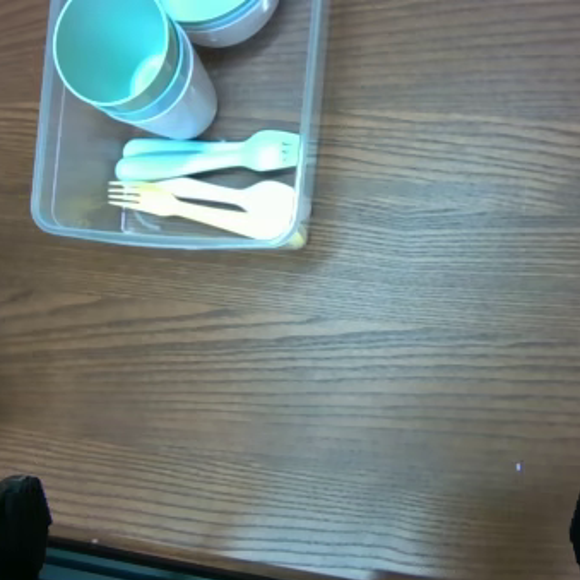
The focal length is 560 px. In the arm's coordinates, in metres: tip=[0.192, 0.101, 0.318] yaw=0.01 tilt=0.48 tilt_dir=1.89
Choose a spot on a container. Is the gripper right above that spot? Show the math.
Container: at (266, 74)
Going straight down, the gripper lands at: (372, 365)
Gap right in the picture ≈ -0.086 m
Gap up in the picture ≈ 0.232 m
Picture right, in the arm's axes = (cos(yaw), sin(yaw)) = (cos(0.01), sin(0.01)) = (1.000, 0.010)
Picture up, in the arm's axes = (-sin(yaw), cos(yaw)) = (-0.010, 1.000)
Move = gap right · picture right + gap up · picture up = -0.086 · (1.000, 0.010) + 0.232 · (-0.010, 1.000) = (-0.088, 0.231) m
New position = tip + move = (0.192, 0.101) + (-0.088, 0.231) = (0.104, 0.332) m
Length of the move = √((-0.088)² + 0.231²) = 0.247 m
Lined up (within 0.02 m)? 0.247 ≥ 0.02, so no
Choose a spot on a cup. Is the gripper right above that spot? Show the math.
Cup: at (129, 67)
Going straight down, the gripper lands at: (372, 365)
Gap right in the picture ≈ -0.166 m
Gap up in the picture ≈ 0.209 m
Picture right, in the arm's axes = (cos(yaw), sin(yaw)) = (cos(0.01), sin(0.01)) = (1.000, 0.010)
Picture up, in the arm's axes = (-sin(yaw), cos(yaw)) = (-0.010, 1.000)
Move = gap right · picture right + gap up · picture up = -0.166 · (1.000, 0.010) + 0.209 · (-0.010, 1.000) = (-0.168, 0.207) m
New position = tip + move = (0.192, 0.101) + (-0.168, 0.207) = (0.024, 0.308) m
Length of the move = √((-0.168)² + 0.207²) = 0.267 m
Lined up (within 0.02 m)? 0.267 ≥ 0.02, so no
